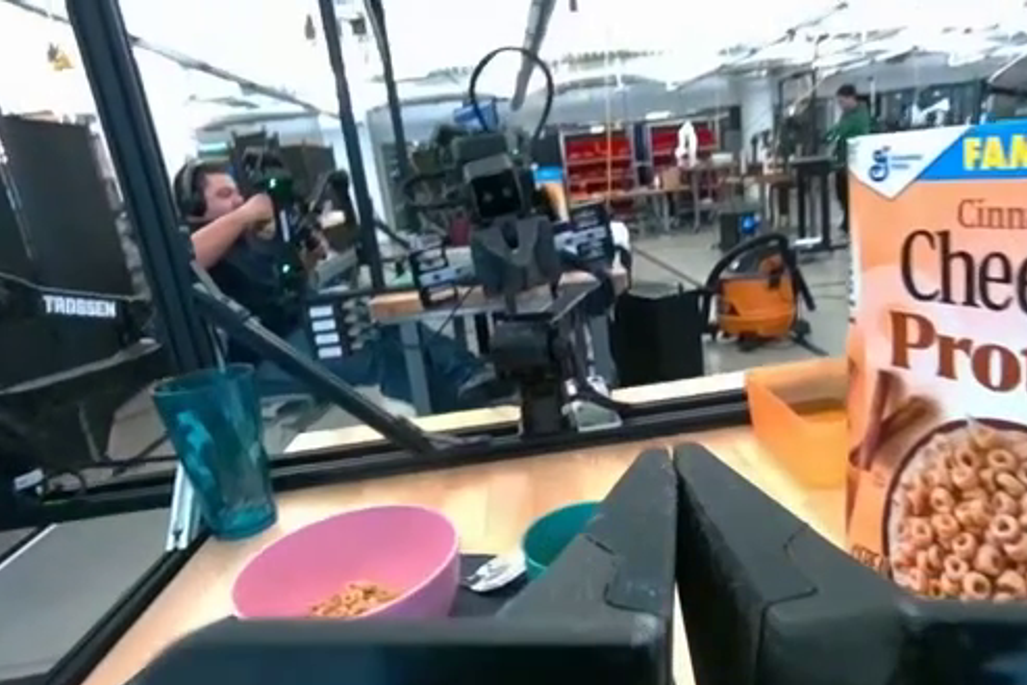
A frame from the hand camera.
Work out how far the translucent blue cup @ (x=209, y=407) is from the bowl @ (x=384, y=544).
Approximately 24.8 cm.
